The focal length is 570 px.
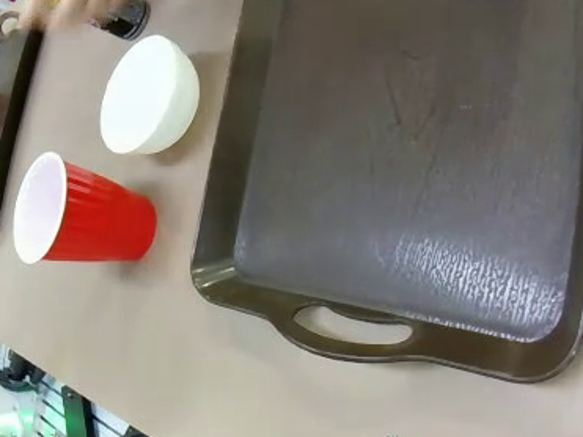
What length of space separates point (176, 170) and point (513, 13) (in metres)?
0.33

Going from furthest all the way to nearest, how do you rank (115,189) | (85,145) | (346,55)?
(85,145) → (115,189) → (346,55)

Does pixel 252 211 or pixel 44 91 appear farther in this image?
pixel 44 91

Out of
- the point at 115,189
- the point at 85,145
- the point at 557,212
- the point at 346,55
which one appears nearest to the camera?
the point at 557,212

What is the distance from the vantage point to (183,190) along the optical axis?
0.51 m

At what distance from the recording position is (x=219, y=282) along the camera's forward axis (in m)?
0.43

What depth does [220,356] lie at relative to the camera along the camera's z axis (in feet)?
1.44

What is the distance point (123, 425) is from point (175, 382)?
33.2 centimetres

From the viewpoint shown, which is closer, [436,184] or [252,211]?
[436,184]

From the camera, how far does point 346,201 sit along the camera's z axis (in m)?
0.39

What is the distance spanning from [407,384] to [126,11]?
49.0cm

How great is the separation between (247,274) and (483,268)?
185 millimetres

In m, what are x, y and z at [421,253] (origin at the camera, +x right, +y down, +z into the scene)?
(0.080, 0.020, 0.343)

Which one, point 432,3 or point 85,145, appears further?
point 85,145

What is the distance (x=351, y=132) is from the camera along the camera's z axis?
395 mm

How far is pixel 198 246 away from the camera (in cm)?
43.5

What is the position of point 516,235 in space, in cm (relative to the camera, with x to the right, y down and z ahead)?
(12.7, 0.6, 30.7)

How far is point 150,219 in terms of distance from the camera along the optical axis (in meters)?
0.52

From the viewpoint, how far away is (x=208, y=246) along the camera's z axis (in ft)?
1.44

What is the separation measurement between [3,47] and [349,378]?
935 mm

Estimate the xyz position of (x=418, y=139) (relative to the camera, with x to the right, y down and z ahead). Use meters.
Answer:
(0.082, -0.052, 0.360)

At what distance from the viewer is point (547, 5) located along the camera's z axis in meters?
0.32

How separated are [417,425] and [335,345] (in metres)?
0.07
